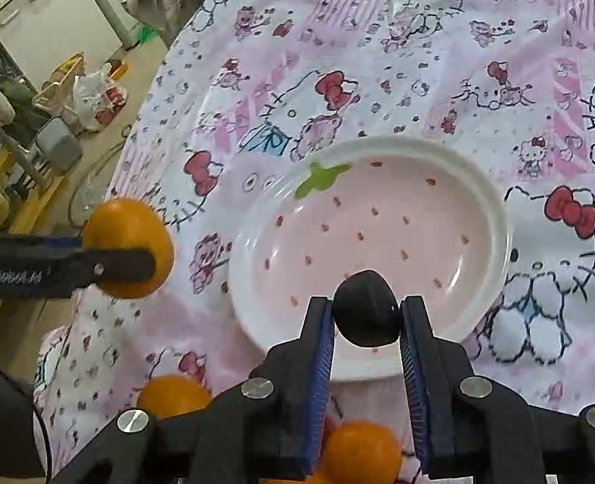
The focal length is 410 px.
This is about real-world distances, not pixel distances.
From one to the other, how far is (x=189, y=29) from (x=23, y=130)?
1.98 m

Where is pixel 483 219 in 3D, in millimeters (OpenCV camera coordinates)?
(126, -14, 261)

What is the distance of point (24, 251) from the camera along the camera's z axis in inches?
5.94

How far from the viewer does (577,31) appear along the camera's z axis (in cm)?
31.8

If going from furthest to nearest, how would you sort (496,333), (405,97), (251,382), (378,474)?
1. (405,97)
2. (496,333)
3. (378,474)
4. (251,382)

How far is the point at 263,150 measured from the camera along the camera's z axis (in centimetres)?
38.1

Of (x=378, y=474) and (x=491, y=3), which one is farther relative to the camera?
(x=491, y=3)

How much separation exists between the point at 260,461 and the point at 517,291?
0.692 ft

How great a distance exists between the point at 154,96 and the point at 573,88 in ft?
1.60

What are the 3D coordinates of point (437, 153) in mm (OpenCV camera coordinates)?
(107, -67, 301)

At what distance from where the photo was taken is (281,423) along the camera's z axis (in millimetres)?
77

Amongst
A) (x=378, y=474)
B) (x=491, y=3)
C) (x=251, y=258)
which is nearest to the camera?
(x=378, y=474)

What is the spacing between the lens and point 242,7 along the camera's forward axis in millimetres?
504

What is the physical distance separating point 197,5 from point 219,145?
0.30 meters

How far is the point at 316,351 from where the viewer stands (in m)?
0.10

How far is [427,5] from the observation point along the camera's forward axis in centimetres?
41.1

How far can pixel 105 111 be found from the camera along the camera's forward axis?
1819 millimetres

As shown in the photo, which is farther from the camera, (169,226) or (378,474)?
(169,226)

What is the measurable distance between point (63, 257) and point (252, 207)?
184 mm

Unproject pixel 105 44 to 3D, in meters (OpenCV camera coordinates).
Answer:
(-1.322, -1.236, 2.304)

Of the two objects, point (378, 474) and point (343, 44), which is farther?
point (343, 44)

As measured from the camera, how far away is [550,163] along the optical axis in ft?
0.87

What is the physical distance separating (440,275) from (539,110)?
6.88 inches
